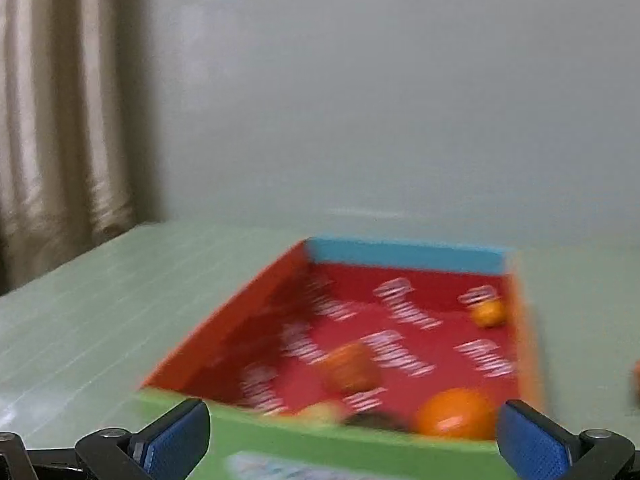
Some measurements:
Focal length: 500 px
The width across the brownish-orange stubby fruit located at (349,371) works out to 3.2 cm.
